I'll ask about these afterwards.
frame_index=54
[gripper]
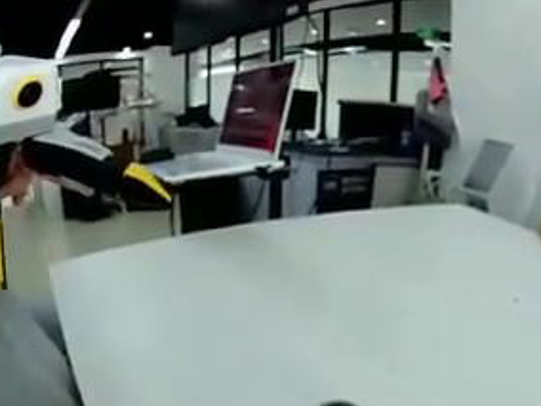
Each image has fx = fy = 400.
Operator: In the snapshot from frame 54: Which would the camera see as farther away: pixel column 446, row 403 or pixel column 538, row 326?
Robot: pixel column 538, row 326
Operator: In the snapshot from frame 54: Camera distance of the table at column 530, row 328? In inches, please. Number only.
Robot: 17.7
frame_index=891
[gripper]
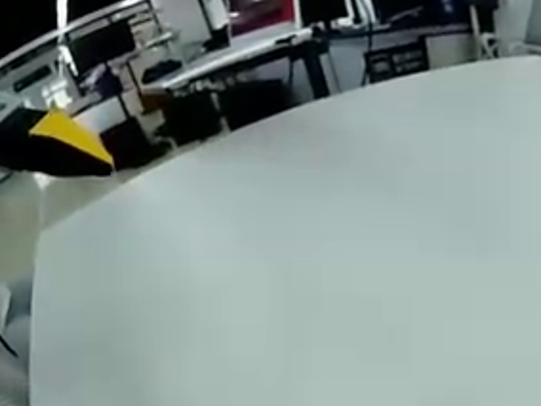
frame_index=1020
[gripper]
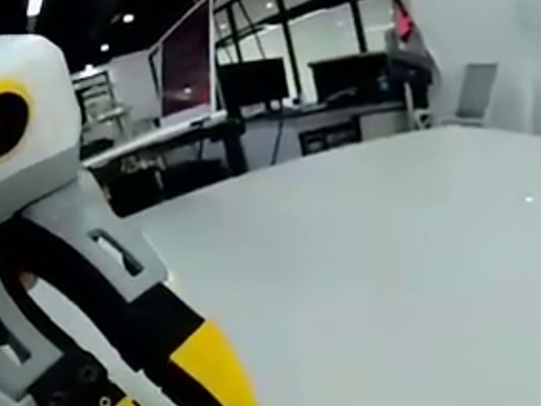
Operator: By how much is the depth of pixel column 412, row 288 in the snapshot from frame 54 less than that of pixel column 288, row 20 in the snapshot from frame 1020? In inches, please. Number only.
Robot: 134.2
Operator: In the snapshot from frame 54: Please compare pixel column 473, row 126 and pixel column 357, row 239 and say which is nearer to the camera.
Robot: pixel column 357, row 239
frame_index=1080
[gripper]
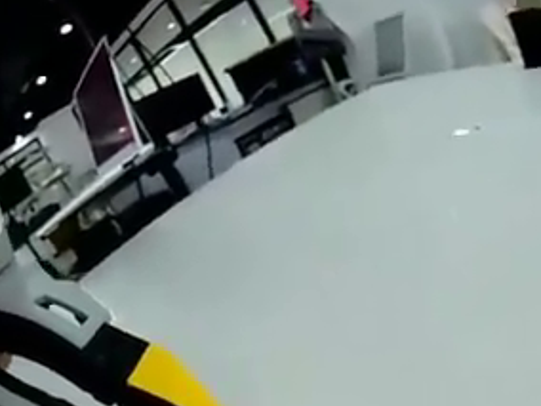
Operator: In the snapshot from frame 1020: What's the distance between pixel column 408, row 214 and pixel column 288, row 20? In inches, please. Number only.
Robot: 160.6
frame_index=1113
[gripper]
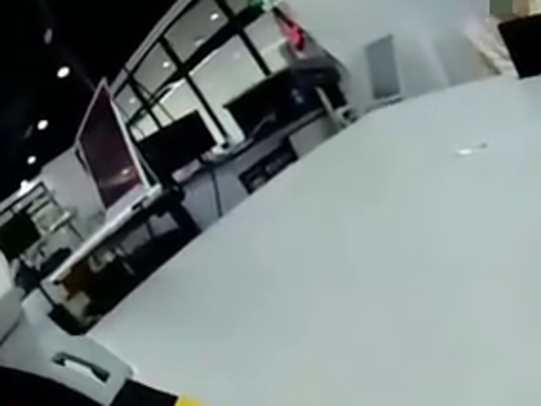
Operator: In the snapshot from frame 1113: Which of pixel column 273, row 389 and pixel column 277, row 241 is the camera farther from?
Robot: pixel column 277, row 241
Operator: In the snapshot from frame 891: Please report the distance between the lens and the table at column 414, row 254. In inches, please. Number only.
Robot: 8.7
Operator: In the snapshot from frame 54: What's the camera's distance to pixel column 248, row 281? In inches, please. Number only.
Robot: 21.6
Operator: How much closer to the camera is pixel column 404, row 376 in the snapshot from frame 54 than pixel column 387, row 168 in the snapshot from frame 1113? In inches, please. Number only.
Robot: 6.4
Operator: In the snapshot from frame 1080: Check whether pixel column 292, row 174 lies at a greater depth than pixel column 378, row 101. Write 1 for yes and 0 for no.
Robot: 0
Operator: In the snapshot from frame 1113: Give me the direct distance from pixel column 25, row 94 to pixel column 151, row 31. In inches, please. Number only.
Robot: 53.3
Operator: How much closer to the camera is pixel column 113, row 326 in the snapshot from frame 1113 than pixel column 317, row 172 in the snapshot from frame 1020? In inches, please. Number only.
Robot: 5.2
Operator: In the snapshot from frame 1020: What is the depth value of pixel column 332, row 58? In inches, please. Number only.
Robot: 146.3
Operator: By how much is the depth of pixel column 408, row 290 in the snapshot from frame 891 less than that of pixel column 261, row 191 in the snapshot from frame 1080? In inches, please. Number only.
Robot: 12.9
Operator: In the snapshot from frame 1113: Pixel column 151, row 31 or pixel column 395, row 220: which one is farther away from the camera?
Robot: pixel column 151, row 31
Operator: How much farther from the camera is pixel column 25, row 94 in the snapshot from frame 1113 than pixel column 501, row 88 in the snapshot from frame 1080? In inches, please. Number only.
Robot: 109.2
